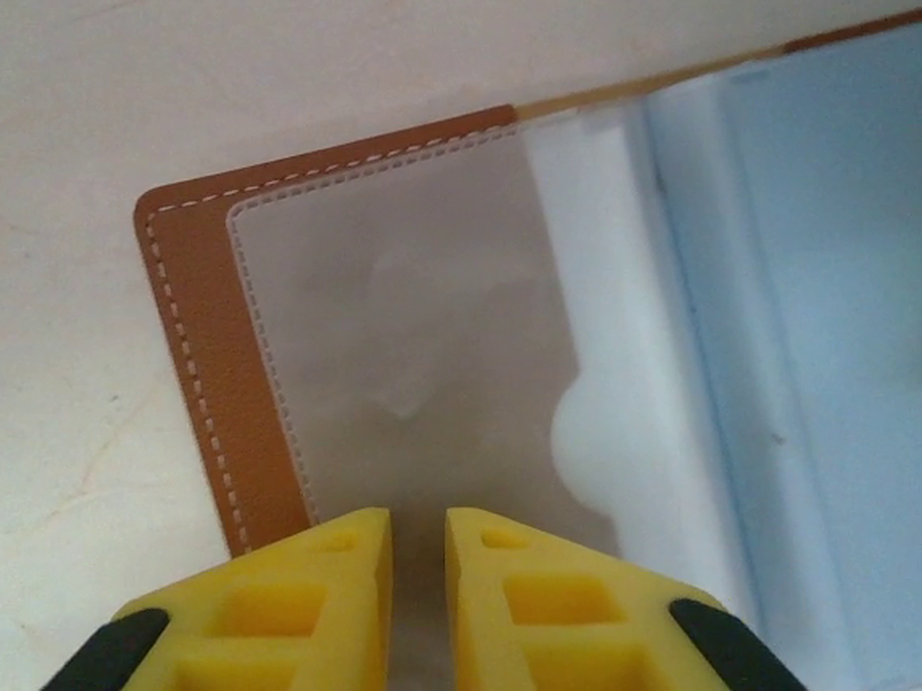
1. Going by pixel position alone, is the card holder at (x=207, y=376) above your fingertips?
Yes
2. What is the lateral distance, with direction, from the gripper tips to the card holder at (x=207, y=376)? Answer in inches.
Left: 1.3 inches
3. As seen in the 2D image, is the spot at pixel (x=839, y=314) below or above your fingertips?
Above
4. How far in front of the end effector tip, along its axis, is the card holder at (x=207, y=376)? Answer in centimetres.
1.8 centimetres
